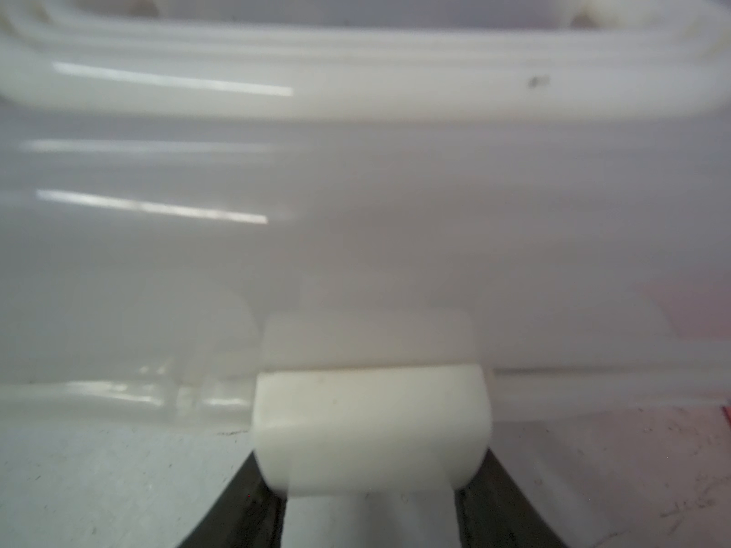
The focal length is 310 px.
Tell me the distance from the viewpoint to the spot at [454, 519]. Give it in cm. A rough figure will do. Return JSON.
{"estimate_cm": 12}
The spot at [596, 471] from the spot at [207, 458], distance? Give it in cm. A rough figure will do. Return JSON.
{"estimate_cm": 17}
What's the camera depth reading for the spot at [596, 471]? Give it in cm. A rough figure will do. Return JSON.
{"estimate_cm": 13}
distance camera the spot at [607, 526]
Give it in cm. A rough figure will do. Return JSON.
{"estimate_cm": 13}
